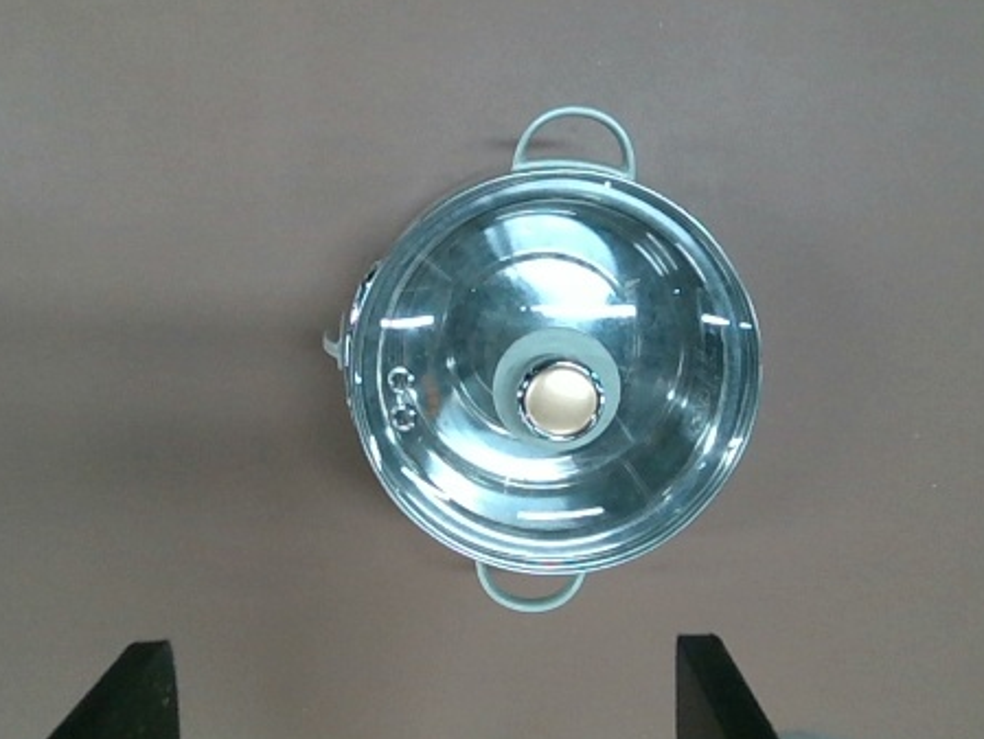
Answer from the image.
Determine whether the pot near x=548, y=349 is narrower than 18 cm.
nope
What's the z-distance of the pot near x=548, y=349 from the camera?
45.6 cm
